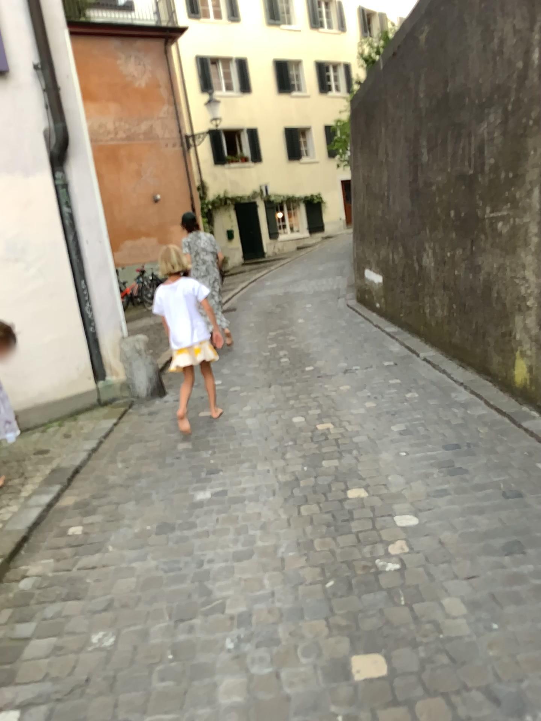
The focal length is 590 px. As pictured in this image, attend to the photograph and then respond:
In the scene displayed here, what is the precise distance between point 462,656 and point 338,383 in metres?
3.01

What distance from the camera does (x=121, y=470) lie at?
3541mm

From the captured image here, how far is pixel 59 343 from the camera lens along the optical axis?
184 inches

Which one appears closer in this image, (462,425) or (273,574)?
(273,574)

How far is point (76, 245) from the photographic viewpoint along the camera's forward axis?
485 centimetres

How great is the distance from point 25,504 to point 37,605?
92 cm

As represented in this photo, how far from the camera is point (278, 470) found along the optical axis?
3330 mm

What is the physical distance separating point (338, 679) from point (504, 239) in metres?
3.06

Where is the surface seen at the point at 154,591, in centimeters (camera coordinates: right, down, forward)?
(-46, 93, 235)

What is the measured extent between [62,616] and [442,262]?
3.97 m

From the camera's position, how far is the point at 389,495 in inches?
114

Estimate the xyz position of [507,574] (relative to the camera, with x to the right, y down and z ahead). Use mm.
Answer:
(873, 801, 2191)

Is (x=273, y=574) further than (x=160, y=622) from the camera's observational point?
Yes

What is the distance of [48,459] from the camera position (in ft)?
12.5

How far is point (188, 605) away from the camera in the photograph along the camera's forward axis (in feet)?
7.36

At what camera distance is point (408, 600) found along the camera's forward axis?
2125 millimetres

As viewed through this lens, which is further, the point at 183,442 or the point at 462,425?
the point at 183,442

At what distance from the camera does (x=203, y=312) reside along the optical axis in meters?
4.19

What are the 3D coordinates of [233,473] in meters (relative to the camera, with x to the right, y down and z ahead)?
(-0.21, 0.65, 3.35)

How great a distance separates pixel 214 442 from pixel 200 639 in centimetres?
184

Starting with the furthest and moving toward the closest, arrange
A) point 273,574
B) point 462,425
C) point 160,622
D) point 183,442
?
point 183,442
point 462,425
point 273,574
point 160,622

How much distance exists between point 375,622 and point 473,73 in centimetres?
380

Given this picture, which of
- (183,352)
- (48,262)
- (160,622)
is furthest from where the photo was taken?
(48,262)
